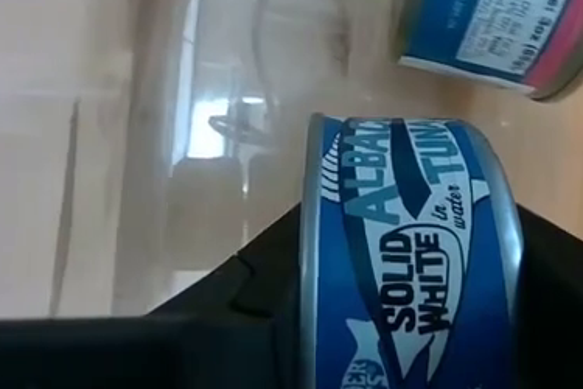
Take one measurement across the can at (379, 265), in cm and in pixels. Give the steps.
Real size ≈ 3.2 cm
Endpoints: (301, 263), (517, 270)
Apparent size = √((517 - 301)² + (270 - 263)²) = 216 px
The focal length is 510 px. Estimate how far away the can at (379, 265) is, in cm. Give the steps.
Depth = focal length × real size / apparent size = 510 × 3.2 / 216 = 7.6 cm
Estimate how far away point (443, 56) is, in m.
0.118
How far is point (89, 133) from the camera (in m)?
0.164
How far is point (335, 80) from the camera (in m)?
0.172
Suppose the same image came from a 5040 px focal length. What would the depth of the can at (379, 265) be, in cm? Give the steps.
Depth = focal length × real size / apparent size = 5040 × 3.2 / 216 = 74.7 cm
